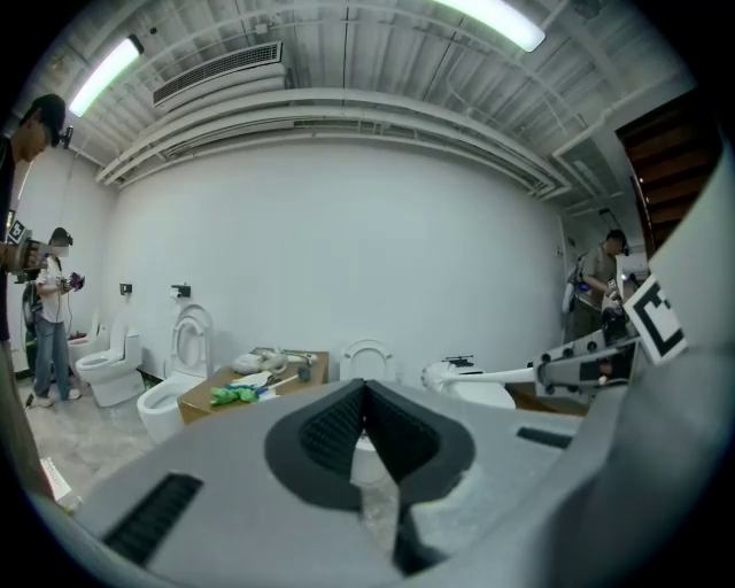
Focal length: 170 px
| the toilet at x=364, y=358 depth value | 1.08 m. |
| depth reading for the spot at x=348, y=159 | 1.32 m. |
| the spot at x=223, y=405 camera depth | 0.50 m. |
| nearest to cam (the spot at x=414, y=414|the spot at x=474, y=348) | The spot at x=414, y=414. |
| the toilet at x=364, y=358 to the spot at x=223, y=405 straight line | 0.81 m. |
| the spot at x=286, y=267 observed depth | 1.25 m. |
